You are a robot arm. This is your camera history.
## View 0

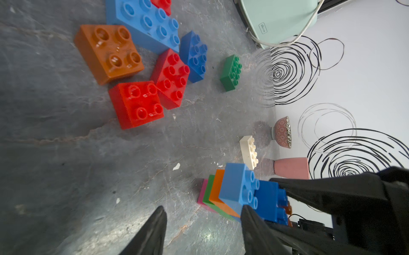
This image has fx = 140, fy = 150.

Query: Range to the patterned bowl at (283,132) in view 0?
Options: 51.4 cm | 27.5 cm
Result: 51.4 cm
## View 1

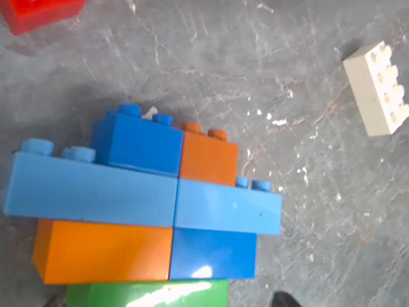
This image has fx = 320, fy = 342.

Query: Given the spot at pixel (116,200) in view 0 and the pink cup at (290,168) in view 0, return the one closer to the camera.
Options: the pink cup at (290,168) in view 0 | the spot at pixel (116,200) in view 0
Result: the spot at pixel (116,200) in view 0
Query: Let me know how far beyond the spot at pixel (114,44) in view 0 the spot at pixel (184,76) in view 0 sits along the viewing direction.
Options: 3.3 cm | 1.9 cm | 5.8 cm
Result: 5.8 cm
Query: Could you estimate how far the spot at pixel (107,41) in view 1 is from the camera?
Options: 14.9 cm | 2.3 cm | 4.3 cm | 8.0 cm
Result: 14.9 cm
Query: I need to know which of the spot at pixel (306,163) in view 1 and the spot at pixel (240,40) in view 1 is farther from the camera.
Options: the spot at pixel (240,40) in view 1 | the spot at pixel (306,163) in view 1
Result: the spot at pixel (306,163) in view 1
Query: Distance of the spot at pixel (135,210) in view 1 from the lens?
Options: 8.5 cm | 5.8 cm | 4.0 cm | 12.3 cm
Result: 12.3 cm
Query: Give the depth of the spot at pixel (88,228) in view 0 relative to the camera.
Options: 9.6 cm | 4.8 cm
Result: 9.6 cm
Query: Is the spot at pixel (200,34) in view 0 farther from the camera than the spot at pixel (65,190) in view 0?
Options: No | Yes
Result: Yes
